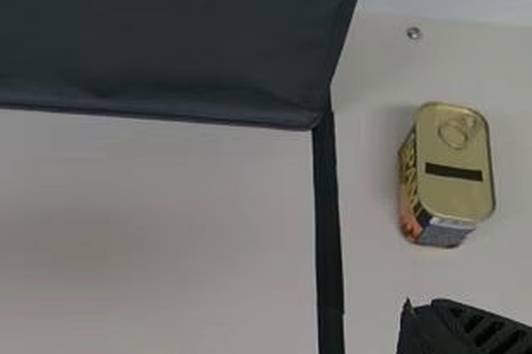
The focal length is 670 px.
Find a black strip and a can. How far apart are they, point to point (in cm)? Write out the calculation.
Black strip: at (327, 214), depth ≈ 51.0 cm
Can: at (445, 166), depth ≈ 48.1 cm
Offset in the image plane ≈ 8.6 cm
Depth offset = 51.0 − 48.1 = 2.9 cm
Distance = √(offset in the image plane² + depth offset²) = √(8.6² + 2.9²) = 9.1 cm
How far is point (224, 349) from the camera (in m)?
0.46
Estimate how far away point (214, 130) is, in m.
0.54
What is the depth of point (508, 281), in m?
0.50
